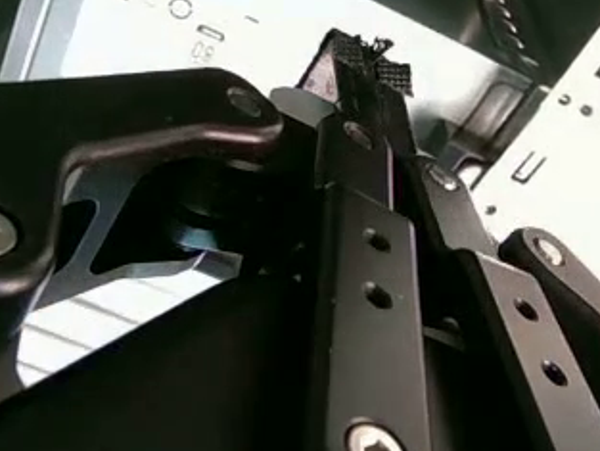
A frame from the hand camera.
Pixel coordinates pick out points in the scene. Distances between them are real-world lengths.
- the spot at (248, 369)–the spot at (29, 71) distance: 16.9 cm
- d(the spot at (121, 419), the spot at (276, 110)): 6.4 cm
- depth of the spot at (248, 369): 7.9 cm
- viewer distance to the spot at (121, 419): 6.8 cm
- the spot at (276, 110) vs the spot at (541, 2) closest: The spot at (276, 110)
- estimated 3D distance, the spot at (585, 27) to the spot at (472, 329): 13.4 cm
